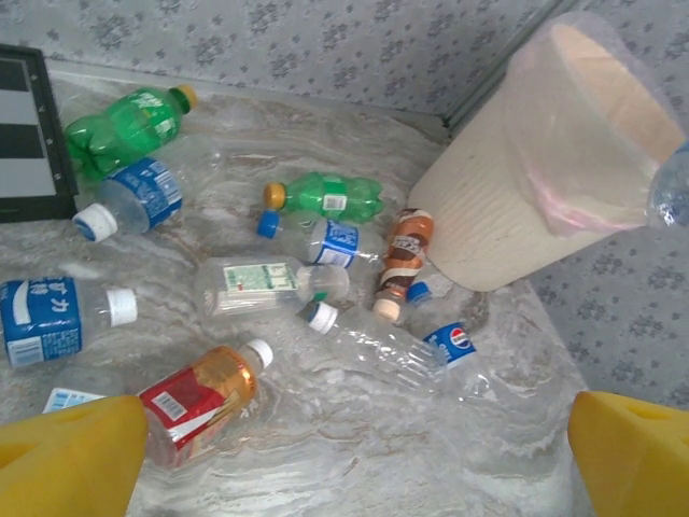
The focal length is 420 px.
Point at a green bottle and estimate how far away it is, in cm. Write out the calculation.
Location: (336, 196)
Edges: (321, 214), (327, 173)
Apparent size = √((327 - 321)² + (214 - 173)²) = 41 px
Real size ≈ 5.3 cm
Distance from the camera = focal length · real size / apparent size = 420 · 5.3 / 41 = 54.3 cm
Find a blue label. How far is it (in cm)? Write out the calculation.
Location: (39, 309)
Edges: (34, 280), (46, 360)
Apparent size = √((46 - 34)² + (360 - 280)²) = 81 px
Real size ≈ 6.0 cm
Distance from the camera = focal length · real size / apparent size = 420 · 6.0 / 81 = 31.1 cm
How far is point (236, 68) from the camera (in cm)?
61.2
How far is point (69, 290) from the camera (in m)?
0.318
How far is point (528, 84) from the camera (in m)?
0.468
